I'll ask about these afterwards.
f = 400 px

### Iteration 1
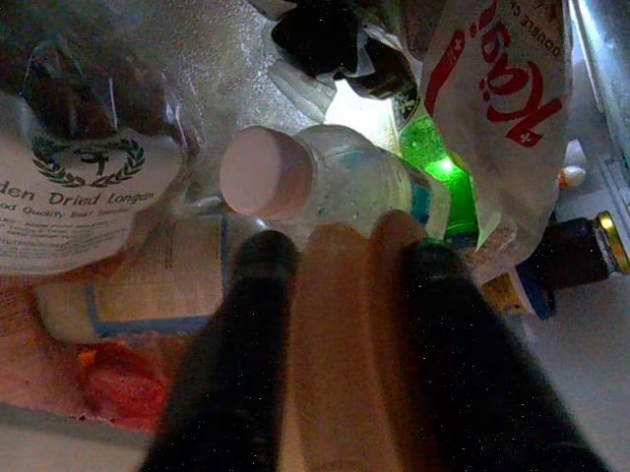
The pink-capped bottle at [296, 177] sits 0.127 m from the camera.

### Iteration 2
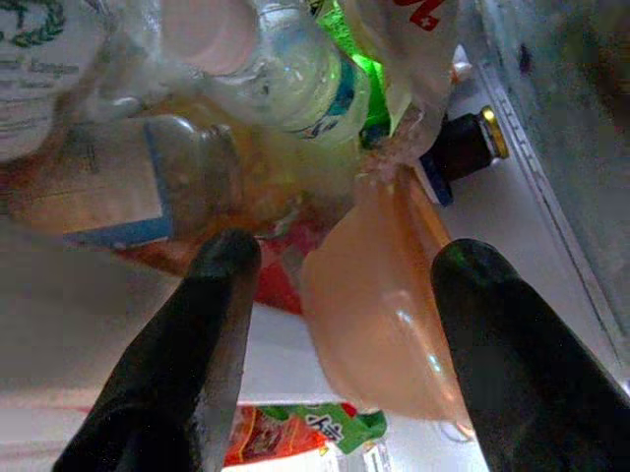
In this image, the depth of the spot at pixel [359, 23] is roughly 0.239 m.
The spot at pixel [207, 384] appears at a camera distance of 0.062 m.
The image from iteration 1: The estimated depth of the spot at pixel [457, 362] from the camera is 0.064 m.

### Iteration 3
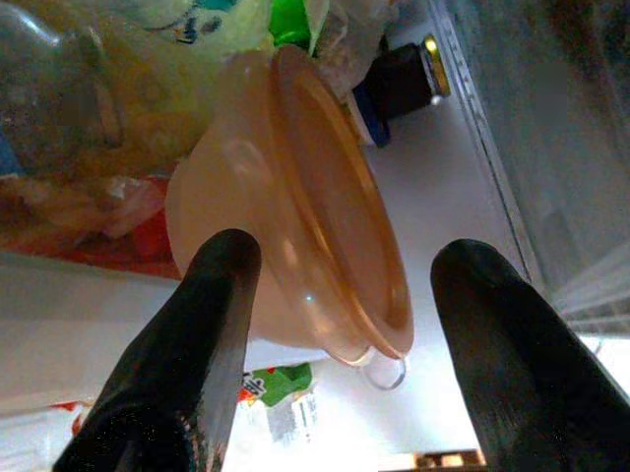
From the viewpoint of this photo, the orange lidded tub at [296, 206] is 0.105 m away.
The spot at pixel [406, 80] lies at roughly 0.421 m from the camera.
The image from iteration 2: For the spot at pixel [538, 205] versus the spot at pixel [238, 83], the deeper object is the spot at pixel [538, 205].
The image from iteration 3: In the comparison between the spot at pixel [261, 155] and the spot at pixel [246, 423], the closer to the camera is the spot at pixel [261, 155].
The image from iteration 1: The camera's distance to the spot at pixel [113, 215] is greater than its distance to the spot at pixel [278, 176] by 0.037 m.
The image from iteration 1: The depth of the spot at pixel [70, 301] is 0.218 m.
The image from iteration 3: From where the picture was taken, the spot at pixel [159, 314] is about 0.069 m away.
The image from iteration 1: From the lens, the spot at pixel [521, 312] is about 0.407 m away.
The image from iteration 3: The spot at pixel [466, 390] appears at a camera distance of 0.087 m.
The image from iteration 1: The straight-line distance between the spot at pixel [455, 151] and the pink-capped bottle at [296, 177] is 0.133 m.
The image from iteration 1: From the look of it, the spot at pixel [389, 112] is 0.334 m from the camera.
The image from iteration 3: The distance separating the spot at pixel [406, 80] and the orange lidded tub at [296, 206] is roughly 0.367 m.
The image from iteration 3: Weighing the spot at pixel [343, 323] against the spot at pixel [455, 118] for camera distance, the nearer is the spot at pixel [343, 323].
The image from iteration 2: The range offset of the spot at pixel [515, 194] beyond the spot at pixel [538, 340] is 0.429 m.
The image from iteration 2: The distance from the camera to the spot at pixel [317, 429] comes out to 0.399 m.
